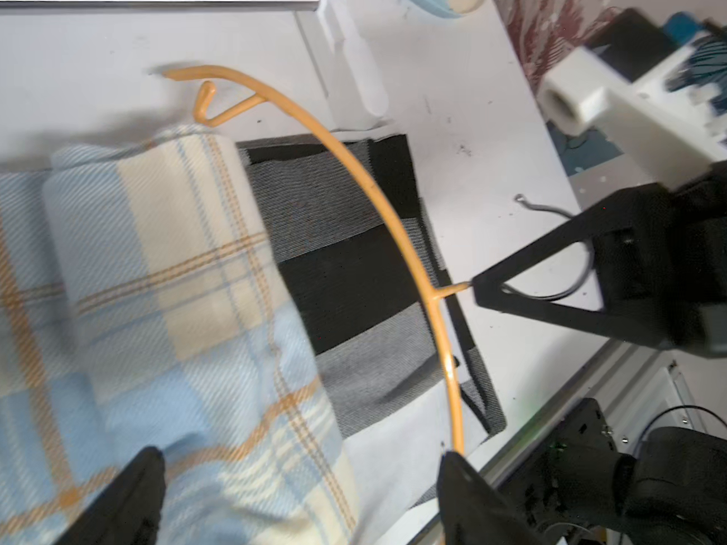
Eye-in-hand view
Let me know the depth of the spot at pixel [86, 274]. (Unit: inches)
about 7.0 in
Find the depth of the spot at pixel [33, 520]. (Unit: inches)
about 6.5 in
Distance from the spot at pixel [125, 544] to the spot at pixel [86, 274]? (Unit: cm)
about 15.2 cm
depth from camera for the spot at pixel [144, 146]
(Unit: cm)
about 20.3 cm
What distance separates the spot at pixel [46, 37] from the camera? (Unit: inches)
about 8.8 in
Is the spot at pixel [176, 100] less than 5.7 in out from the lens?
no
